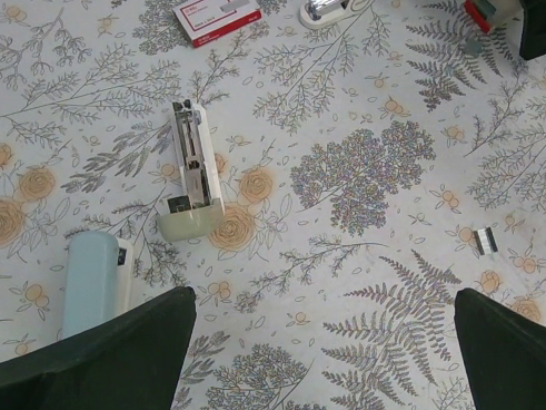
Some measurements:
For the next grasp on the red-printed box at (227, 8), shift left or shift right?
left
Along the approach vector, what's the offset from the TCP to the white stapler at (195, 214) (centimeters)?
around 11.7 cm
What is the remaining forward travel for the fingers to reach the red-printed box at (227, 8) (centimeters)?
around 32.2 cm
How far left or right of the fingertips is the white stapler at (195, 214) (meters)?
left by 0.087 m
